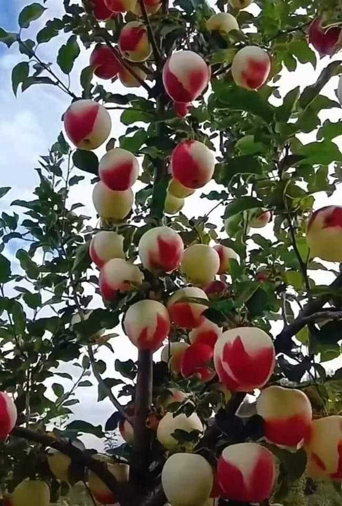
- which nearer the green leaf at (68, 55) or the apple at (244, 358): The apple.
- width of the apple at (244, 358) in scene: 0.08 m.
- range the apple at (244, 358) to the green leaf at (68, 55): 0.68 m.
